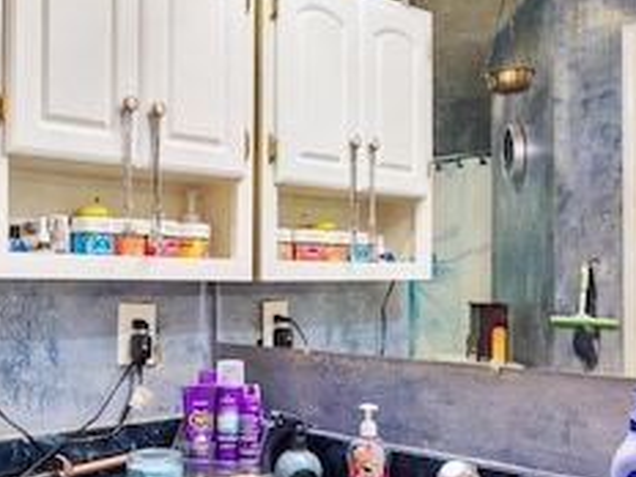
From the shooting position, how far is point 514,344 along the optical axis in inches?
58.4

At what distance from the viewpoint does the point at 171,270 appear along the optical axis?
164cm

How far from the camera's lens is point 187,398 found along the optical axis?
1829mm

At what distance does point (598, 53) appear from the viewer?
1.40 meters

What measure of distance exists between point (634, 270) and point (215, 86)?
0.85m

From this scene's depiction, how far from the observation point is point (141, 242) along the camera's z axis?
161 cm

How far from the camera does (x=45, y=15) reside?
1483 mm

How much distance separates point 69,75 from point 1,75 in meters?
0.12

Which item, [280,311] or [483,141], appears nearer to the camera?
[483,141]

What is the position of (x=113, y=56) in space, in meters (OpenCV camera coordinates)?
(-0.38, -0.33, 1.57)

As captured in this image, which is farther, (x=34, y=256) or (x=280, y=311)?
(x=280, y=311)

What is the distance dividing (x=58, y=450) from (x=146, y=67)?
788mm

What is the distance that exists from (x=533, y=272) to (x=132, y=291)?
0.88m

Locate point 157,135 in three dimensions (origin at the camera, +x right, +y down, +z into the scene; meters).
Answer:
(-0.31, -0.19, 1.62)

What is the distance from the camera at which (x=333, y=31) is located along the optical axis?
1.79m

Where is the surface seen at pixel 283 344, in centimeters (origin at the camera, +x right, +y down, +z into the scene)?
(-8, 24, 191)

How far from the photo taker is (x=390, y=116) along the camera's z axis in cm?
173

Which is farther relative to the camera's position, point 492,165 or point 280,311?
point 280,311

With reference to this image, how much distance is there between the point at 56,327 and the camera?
172 centimetres

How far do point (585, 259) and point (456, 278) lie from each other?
0.25 m

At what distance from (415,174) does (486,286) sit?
0.28 m
